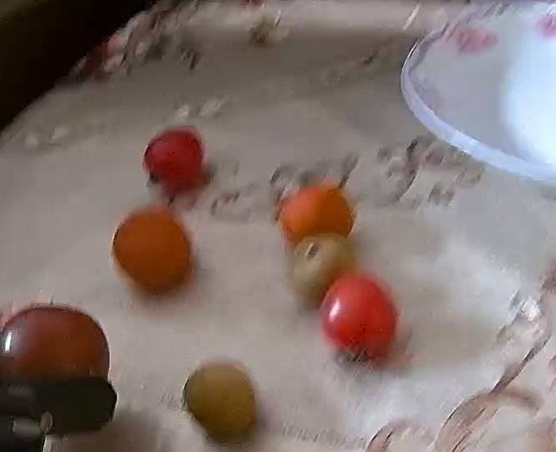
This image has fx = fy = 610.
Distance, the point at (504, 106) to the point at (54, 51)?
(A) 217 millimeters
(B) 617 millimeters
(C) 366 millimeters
(C)
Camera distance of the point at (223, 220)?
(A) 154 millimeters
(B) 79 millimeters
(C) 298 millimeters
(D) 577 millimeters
(C)
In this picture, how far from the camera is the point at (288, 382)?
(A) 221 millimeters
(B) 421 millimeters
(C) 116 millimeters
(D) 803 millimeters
(A)
